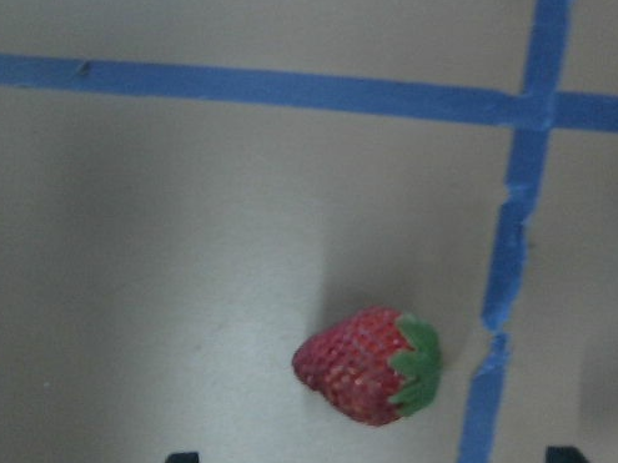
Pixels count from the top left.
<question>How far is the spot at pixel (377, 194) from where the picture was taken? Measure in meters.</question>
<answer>About 0.171 m from the camera.</answer>
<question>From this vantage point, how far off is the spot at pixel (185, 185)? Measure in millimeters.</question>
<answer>Approximately 184 mm.</answer>
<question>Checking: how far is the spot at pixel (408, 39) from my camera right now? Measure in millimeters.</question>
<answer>165 mm or so.</answer>
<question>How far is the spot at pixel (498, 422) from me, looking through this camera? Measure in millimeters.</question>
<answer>Roughly 169 mm from the viewpoint.</answer>
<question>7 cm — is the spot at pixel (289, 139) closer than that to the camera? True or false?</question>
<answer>false</answer>
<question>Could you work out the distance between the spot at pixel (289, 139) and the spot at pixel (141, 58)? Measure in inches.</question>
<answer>Best guess: 2.1 in.</answer>
